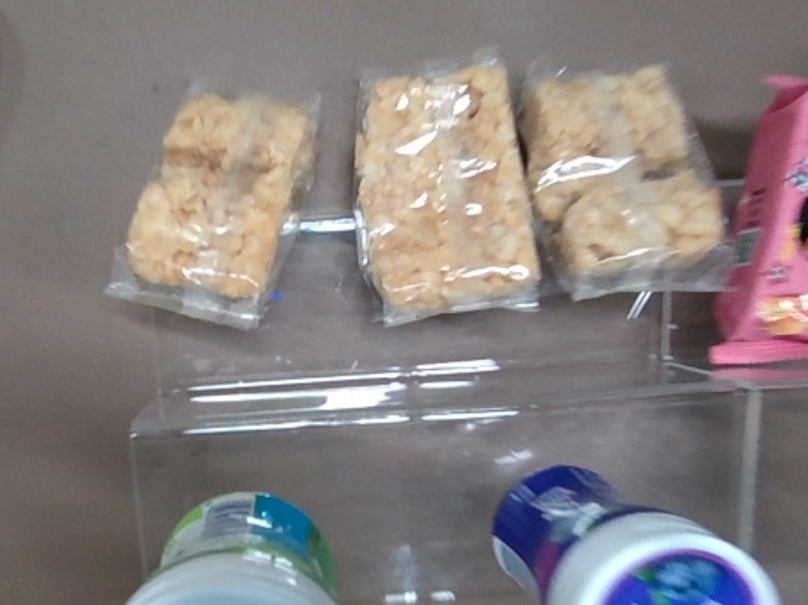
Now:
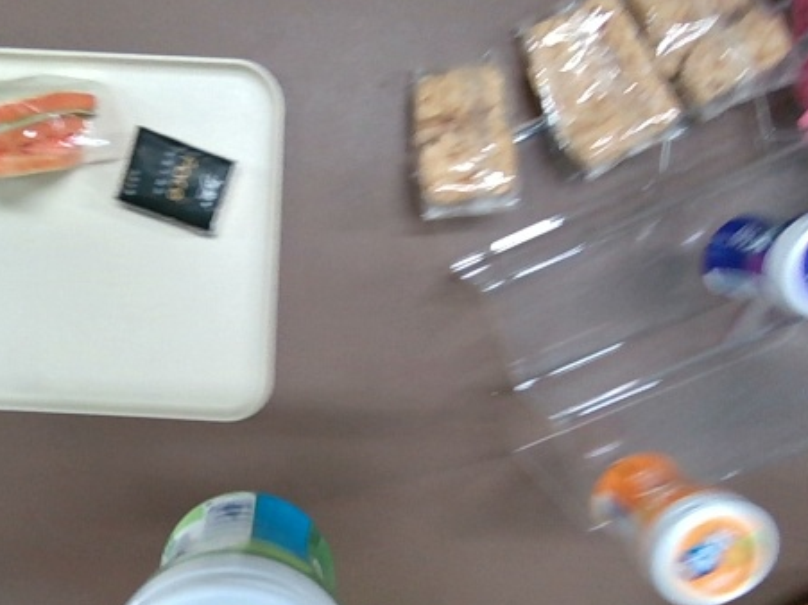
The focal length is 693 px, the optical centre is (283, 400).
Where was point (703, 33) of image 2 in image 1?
[608, 171]
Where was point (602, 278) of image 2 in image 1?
[387, 477]
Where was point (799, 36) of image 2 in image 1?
[740, 229]
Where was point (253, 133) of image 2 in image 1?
out of view
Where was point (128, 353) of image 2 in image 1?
out of view
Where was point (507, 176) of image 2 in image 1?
[248, 273]
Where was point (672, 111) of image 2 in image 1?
[526, 266]
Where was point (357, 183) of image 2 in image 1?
[73, 213]
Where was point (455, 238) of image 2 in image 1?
[191, 345]
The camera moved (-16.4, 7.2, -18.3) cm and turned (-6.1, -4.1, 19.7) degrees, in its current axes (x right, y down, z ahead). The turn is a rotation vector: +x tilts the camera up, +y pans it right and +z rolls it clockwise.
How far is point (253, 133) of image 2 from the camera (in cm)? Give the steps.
Match in image 1: out of view, so can't triangulate
Estimated depth ≈ 50.3 cm
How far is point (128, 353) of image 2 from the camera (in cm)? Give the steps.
Match in image 1: out of view, so can't triangulate
Estimated depth ≈ 54.3 cm
